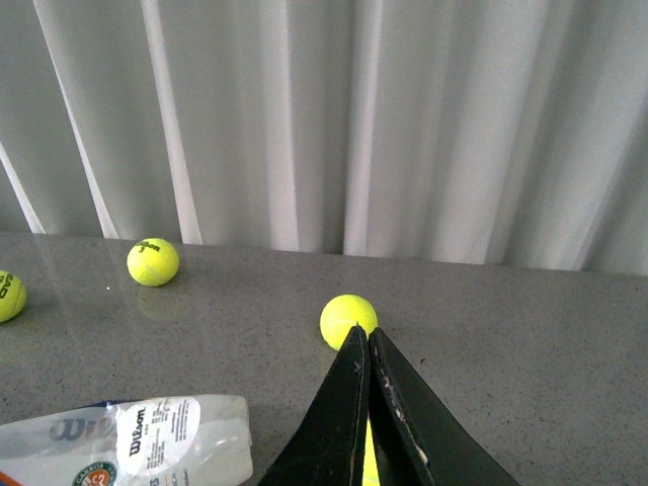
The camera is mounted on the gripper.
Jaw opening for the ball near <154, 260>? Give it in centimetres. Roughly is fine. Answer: 7 centimetres
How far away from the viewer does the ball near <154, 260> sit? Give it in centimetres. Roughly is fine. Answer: 56 centimetres
